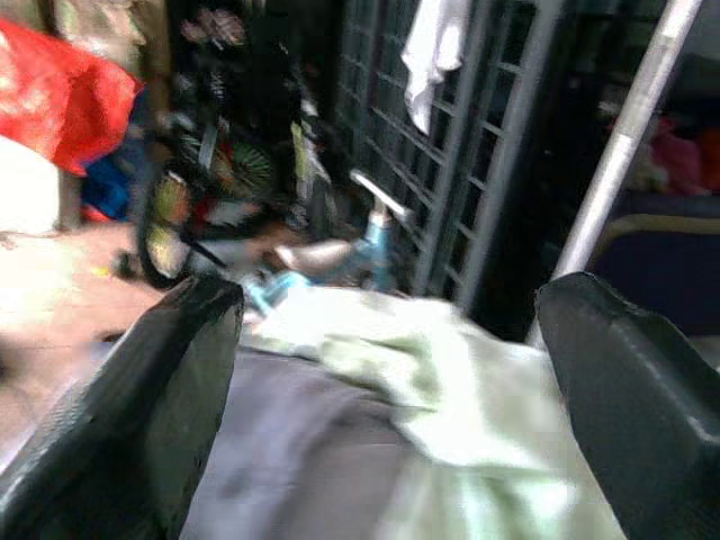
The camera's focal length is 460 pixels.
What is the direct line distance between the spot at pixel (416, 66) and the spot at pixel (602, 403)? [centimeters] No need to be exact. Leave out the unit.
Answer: 123
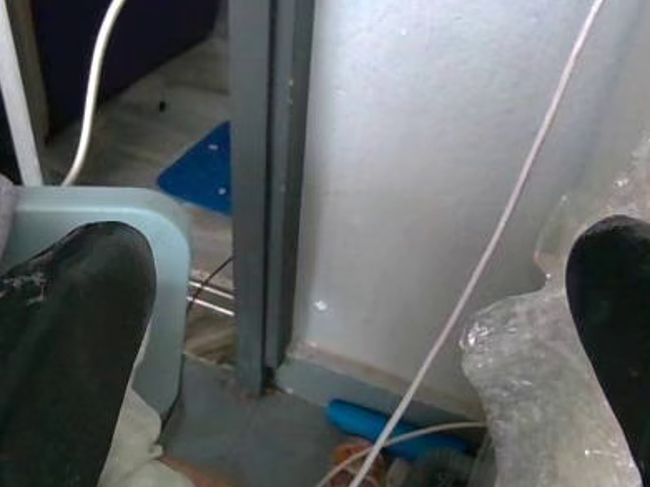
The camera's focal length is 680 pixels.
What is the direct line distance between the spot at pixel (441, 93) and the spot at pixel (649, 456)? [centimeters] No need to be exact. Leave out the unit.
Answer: 65
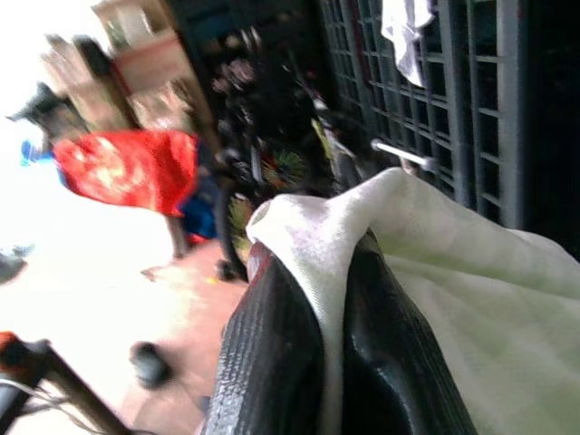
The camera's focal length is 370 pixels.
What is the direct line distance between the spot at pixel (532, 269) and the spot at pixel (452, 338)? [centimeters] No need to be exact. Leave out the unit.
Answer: 6
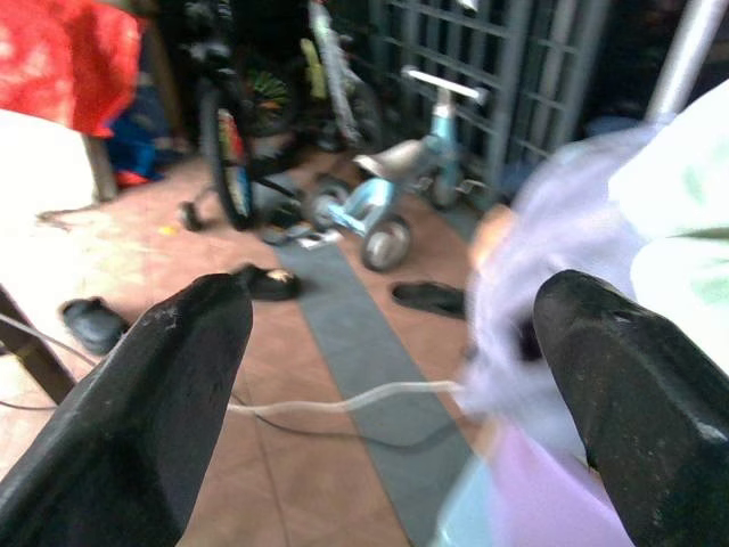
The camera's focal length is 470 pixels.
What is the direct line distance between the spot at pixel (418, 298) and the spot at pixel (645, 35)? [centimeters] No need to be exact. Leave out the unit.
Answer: 78
